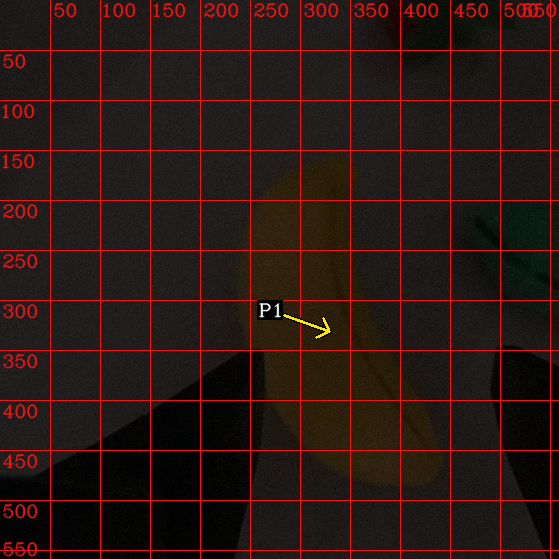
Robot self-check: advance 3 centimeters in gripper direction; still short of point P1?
no

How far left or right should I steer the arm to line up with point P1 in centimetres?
Close to 0.7 centimeters to the left.

